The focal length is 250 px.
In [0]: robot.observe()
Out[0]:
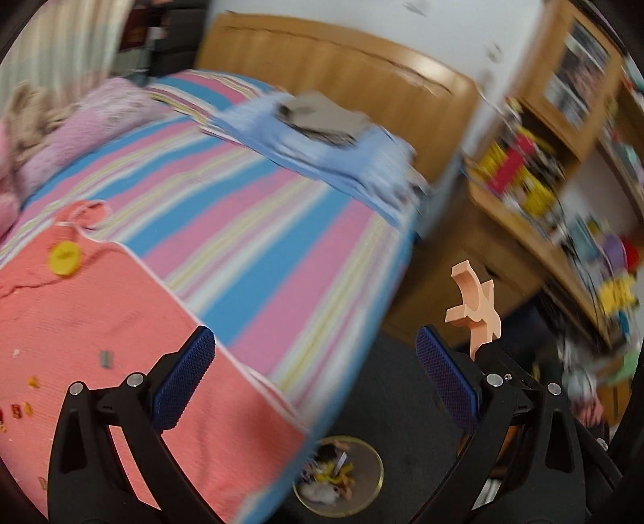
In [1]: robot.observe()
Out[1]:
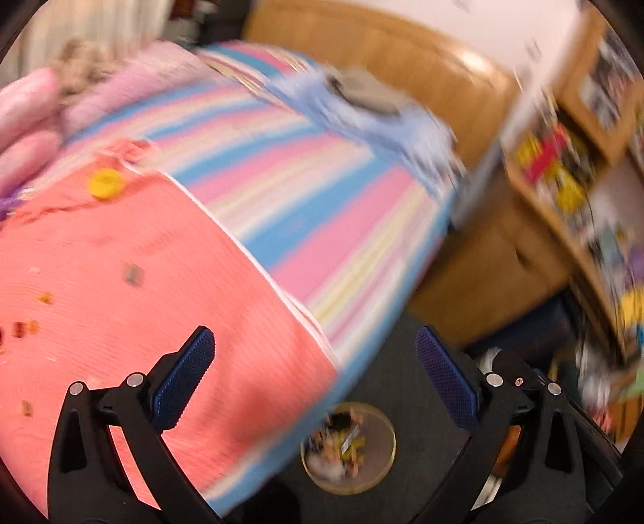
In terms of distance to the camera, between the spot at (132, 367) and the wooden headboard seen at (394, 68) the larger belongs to the wooden headboard seen at (394, 68).
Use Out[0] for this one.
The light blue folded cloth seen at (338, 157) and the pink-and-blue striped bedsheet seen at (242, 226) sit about 35.7 centimetres from each other.
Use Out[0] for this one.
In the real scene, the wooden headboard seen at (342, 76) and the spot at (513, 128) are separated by 70.3 centimetres, point to point.
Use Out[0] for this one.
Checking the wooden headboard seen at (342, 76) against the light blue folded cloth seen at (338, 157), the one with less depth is the light blue folded cloth.
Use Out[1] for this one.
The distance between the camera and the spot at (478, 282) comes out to 74.0 centimetres.
